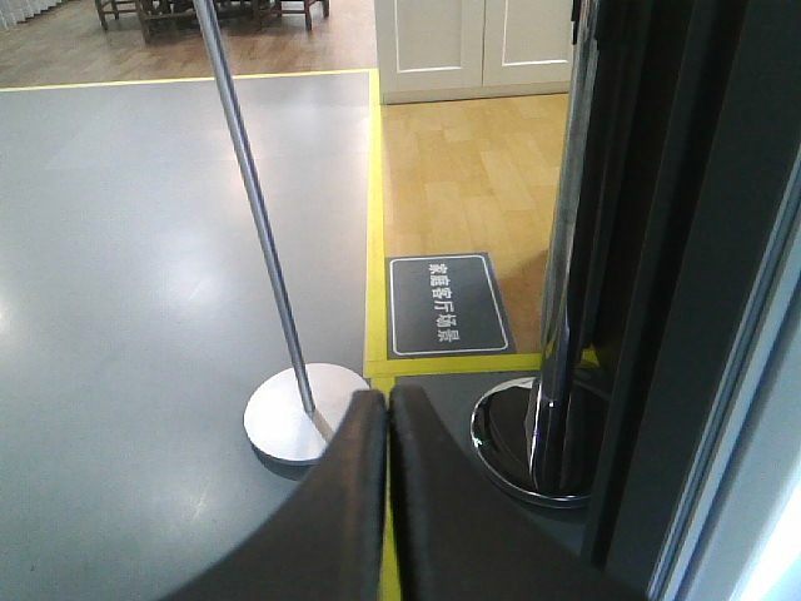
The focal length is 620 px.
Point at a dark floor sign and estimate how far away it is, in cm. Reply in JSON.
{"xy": [449, 306], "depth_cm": 161.1}
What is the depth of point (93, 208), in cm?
218.9
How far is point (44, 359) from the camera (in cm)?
152.7
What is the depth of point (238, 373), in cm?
143.2
